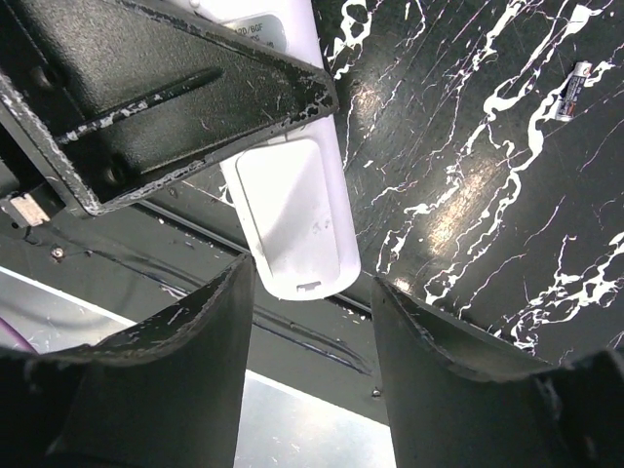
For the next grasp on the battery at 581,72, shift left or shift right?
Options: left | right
right

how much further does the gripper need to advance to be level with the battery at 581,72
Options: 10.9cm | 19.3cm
19.3cm

